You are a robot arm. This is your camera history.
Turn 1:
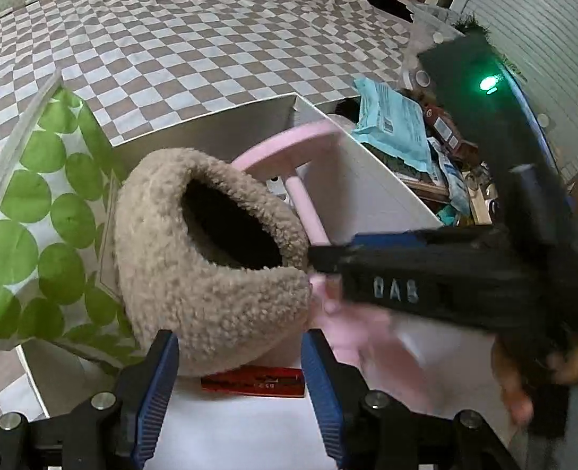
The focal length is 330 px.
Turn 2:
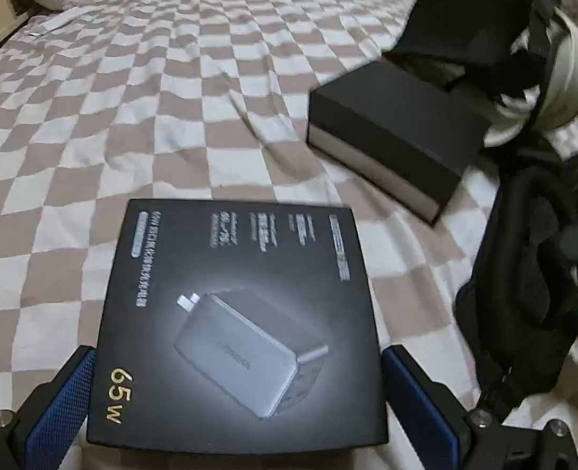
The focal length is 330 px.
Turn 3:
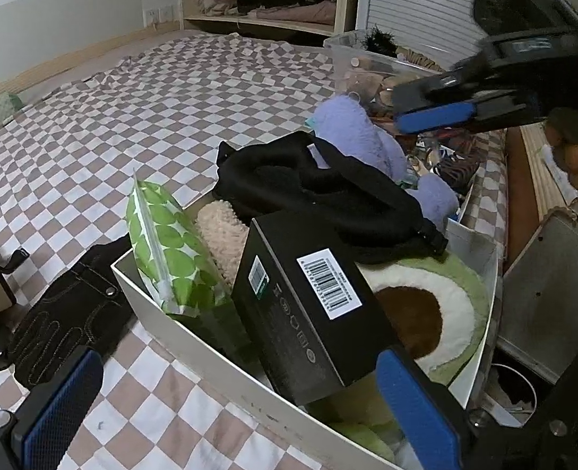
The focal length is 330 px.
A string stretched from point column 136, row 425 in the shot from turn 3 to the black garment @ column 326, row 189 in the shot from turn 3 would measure 28.6 centimetres.
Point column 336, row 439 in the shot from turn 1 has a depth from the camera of 6.9 centimetres.
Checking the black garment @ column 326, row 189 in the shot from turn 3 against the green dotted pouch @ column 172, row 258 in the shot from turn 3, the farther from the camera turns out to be the black garment.
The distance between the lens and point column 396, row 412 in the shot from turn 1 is 7.0 centimetres.
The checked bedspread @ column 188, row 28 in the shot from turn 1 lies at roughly 52.3 centimetres from the camera.
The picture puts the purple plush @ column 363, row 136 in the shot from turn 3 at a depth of 31.3 centimetres.
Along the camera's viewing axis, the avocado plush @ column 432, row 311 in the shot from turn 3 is 21.9 centimetres out.
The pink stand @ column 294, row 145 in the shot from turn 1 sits 22.4 centimetres from the camera.
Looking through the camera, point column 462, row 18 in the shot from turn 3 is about 78.3 centimetres away.
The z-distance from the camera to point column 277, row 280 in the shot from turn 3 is 16.6 centimetres.
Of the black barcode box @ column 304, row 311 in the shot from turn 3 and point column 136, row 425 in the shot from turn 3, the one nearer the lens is the black barcode box @ column 304, row 311 in the shot from turn 3.
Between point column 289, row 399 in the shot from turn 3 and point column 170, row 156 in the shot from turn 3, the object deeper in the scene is point column 170, row 156 in the shot from turn 3.
